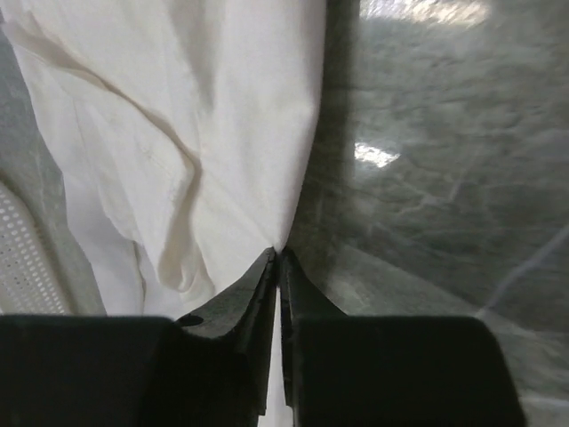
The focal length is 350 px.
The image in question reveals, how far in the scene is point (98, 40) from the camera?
19.5 centimetres

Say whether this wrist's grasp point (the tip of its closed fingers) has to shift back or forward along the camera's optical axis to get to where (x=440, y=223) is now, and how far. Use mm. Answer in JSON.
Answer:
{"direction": "back", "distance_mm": 26}

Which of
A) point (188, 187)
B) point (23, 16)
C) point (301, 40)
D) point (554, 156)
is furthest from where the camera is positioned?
point (23, 16)

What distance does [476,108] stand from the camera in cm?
10.1

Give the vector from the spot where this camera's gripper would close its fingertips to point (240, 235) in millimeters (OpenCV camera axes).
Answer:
(-21, -6, 32)

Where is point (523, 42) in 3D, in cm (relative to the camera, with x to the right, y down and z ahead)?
(5.9, -4.3, 8.8)

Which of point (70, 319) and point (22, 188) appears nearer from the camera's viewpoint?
point (70, 319)

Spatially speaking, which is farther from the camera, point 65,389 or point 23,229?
point 23,229

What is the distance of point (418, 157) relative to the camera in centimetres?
11.8

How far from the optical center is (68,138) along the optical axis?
0.918 ft

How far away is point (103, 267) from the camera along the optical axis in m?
0.362

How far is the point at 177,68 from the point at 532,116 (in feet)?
0.463

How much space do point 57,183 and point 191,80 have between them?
30.4 centimetres

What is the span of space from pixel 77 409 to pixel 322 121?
0.401 ft

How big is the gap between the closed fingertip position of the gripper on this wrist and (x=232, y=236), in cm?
4.5

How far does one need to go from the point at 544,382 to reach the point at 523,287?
4.0 centimetres

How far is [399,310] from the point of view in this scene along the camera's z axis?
0.151 m

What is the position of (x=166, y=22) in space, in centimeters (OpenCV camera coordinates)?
(-5.4, -8.2, 15.1)

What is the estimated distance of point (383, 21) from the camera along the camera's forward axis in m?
0.107

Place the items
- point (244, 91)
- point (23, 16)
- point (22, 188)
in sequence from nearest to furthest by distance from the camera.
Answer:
point (244, 91)
point (23, 16)
point (22, 188)

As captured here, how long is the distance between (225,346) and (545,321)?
11.8 cm

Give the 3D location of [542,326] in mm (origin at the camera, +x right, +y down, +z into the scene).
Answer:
(84, 39, 116)

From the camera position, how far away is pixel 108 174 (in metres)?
0.262

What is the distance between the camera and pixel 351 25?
0.113 metres

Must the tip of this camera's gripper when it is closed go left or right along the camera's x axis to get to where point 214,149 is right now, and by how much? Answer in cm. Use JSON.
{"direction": "left", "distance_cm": 3.1}

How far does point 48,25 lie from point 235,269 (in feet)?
0.649

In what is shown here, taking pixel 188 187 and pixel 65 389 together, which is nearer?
pixel 65 389
